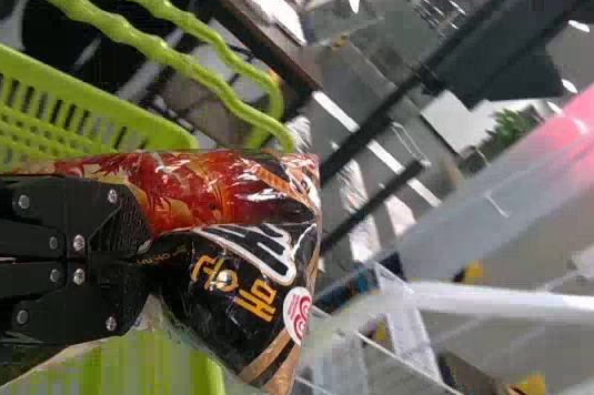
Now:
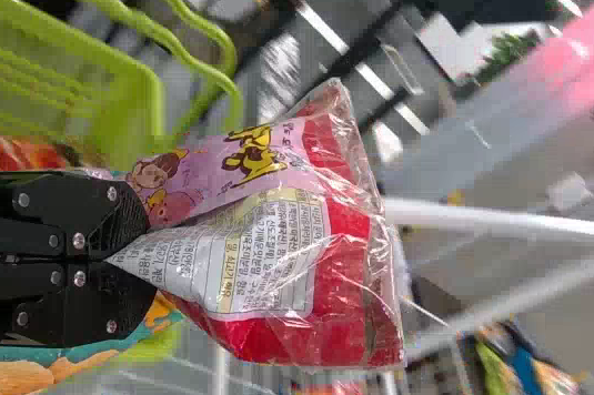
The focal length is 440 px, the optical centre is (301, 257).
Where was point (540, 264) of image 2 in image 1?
[572, 337]
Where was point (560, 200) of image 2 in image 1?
[586, 269]
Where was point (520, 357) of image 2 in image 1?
out of view
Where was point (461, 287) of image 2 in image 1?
[492, 364]
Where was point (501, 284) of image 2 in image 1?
[532, 359]
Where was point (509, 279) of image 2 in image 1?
[540, 353]
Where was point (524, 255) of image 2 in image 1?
[555, 328]
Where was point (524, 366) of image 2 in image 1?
out of view
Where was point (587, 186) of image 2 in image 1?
out of view
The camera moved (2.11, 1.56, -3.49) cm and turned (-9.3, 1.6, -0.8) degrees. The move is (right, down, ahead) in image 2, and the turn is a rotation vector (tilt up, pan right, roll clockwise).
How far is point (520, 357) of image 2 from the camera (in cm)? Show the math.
Match in image 1: out of view, so can't triangulate
Depth ≈ 137.1 cm
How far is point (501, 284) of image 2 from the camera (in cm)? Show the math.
Match in image 1: (532, 359)
Lens distortion: small
Corrected for the turn = (532, 359) rotated by (9.3, -1.6, 0.8) degrees = (510, 288)
Disparity in x = 510 - 501 = 9 px, too small to triangulate
Depth ≈ 162.4 cm
